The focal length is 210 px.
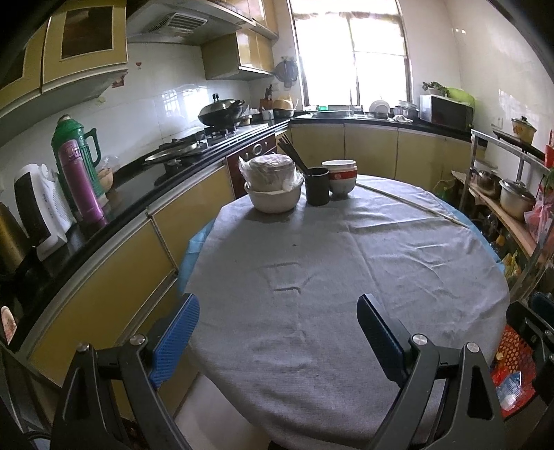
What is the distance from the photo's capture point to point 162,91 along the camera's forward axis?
0.956 metres

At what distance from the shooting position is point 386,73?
143.5cm

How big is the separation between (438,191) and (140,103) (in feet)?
7.215

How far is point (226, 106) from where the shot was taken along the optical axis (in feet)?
3.567

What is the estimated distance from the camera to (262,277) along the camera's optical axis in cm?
43.6

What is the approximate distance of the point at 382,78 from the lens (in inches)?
58.24

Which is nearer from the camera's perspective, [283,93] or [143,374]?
[143,374]

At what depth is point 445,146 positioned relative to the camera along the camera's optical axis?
45.72 inches

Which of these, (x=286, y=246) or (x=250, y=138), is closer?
(x=286, y=246)

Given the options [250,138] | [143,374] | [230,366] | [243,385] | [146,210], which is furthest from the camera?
[250,138]

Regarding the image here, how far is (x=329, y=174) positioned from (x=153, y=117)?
1.089 metres

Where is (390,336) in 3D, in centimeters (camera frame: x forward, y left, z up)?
(7.4, -4.8, -4.2)

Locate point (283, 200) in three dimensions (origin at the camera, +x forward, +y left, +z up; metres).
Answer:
(0.601, -0.019, 0.104)

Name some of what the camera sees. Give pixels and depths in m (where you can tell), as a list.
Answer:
- crumpled plastic bottle (510,388)
- grey cloth (311,277): 0.419 m
- long thin stick (412,204): 0.602 m

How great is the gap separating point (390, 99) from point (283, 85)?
1.106 m

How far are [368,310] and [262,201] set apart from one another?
1.772ft

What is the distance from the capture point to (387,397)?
0.674ft

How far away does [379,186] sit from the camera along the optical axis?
0.732 metres
